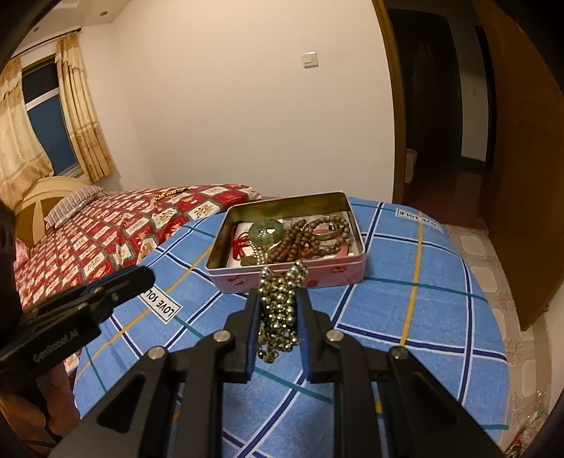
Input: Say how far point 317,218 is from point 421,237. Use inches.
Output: 7.0in
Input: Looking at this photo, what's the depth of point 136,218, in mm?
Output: 586mm
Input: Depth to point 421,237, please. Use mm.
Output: 268mm
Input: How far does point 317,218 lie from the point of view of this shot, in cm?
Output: 36.3cm
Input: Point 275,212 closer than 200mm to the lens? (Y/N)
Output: N
